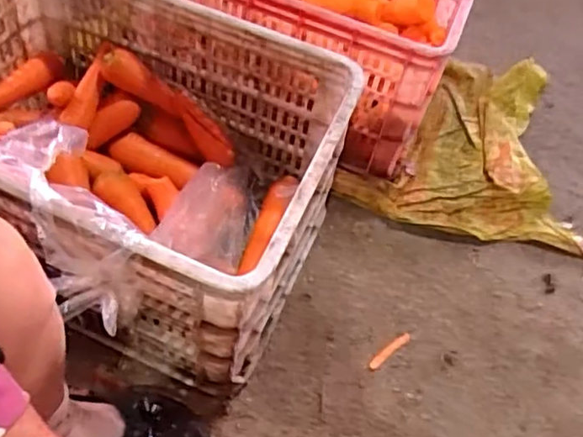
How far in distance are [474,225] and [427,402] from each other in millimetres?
284

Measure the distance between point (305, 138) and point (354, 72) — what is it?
16.8cm

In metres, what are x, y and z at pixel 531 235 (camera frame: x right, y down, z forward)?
(0.376, 0.024, 0.959)

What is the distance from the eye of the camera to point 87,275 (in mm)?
581

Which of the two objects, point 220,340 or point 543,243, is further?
point 543,243

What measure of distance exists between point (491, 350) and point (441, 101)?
1.444 feet

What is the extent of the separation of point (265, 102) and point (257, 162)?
11.4cm

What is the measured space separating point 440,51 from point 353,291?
35.3cm

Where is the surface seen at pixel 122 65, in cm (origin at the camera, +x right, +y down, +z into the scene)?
(-23.1, -20.9, 80.9)

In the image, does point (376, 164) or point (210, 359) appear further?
point (376, 164)

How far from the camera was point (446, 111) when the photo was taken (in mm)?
1047

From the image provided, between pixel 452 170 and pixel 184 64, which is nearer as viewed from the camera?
pixel 184 64

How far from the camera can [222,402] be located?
0.767 meters

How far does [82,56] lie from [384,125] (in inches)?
18.47

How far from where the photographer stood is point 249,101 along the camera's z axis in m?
0.843

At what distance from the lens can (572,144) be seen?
1.082 meters

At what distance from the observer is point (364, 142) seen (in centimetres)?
94.4

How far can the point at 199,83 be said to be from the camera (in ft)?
2.788

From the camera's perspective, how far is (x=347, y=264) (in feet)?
2.944

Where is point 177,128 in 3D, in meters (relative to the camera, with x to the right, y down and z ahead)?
(-0.164, -0.131, 0.859)

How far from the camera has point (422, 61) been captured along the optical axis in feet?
2.594

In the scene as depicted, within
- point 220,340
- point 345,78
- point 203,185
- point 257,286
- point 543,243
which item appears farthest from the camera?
point 543,243

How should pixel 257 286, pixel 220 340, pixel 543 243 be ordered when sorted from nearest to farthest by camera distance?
pixel 257 286, pixel 220 340, pixel 543 243
